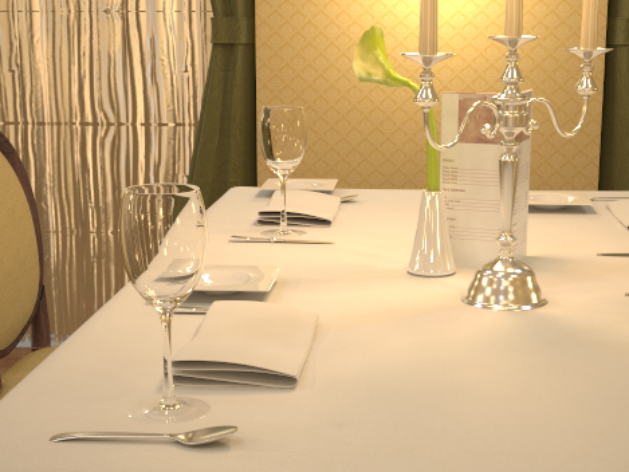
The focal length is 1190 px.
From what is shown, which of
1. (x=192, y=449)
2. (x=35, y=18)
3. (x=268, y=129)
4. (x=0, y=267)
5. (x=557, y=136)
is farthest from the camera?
(x=35, y=18)

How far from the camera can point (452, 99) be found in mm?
1850

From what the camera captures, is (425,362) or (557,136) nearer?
(425,362)

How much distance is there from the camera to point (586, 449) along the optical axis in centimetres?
110

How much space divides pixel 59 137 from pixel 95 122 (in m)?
0.14

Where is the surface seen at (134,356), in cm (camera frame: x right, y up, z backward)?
(-21, -14, -140)

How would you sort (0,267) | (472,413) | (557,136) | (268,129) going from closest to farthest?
(472,413) < (268,129) < (0,267) < (557,136)

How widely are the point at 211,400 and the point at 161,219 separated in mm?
220

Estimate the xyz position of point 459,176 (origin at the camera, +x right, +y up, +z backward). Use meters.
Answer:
(0.23, 0.09, -1.87)

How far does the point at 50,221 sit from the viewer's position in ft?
13.5

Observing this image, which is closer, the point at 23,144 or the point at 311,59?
the point at 311,59

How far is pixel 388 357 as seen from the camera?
54.9 inches

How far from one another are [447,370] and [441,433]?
0.68 feet

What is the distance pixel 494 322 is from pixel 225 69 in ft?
7.95

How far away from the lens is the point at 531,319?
1.56 m

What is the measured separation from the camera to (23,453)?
3.57 ft

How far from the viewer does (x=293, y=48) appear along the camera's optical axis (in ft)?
12.3

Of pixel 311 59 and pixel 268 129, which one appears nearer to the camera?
pixel 268 129

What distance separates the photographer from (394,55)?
373cm

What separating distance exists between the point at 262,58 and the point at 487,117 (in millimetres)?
2015

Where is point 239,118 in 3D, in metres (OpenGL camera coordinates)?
(-0.24, 0.38, -3.83)

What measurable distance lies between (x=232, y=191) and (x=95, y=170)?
1.52m

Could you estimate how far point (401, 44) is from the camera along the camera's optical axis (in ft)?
12.2
